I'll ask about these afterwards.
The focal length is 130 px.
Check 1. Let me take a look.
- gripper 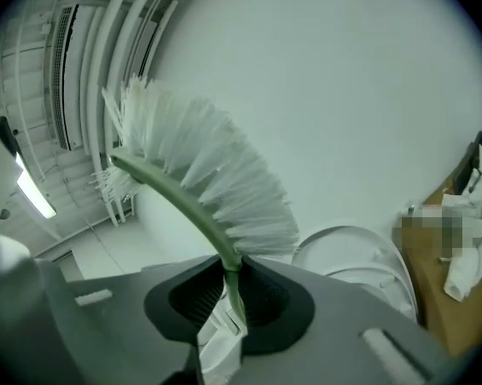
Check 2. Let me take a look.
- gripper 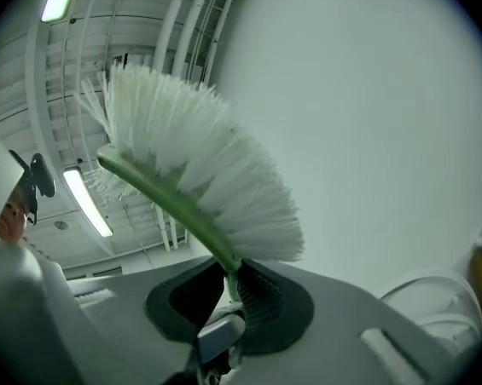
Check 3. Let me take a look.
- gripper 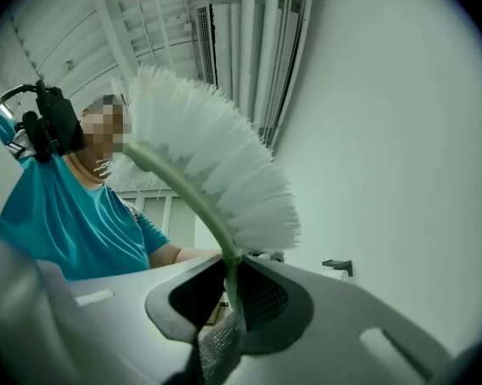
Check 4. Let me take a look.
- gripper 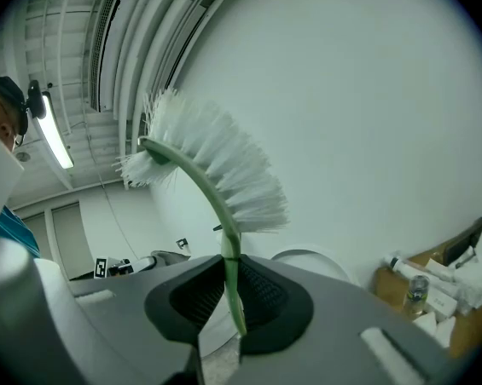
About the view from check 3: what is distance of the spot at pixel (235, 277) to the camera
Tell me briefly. Close to 9.5 centimetres.
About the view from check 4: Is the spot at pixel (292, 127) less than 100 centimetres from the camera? yep
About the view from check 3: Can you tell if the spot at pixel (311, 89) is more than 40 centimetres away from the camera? yep
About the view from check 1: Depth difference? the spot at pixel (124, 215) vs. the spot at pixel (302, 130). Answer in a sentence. It's 153.5 centimetres farther away.
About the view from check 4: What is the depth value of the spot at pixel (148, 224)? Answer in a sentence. That's 212.4 centimetres.
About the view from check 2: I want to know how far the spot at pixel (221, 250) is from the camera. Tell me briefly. Roughly 8.9 centimetres from the viewpoint.
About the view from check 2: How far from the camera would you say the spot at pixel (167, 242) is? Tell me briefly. Maybe 208.4 centimetres.
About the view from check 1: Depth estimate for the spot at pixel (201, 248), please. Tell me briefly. 108.9 centimetres, roughly.
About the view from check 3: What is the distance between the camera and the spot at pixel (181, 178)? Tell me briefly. Close to 7.3 centimetres.
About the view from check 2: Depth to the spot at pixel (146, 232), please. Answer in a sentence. I'd estimate 194.2 centimetres.
